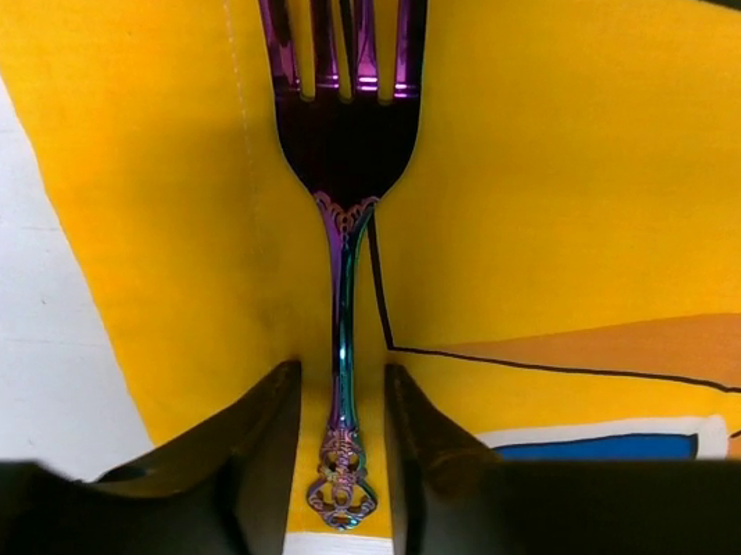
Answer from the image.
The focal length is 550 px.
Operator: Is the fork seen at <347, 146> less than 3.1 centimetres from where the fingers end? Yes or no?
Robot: no
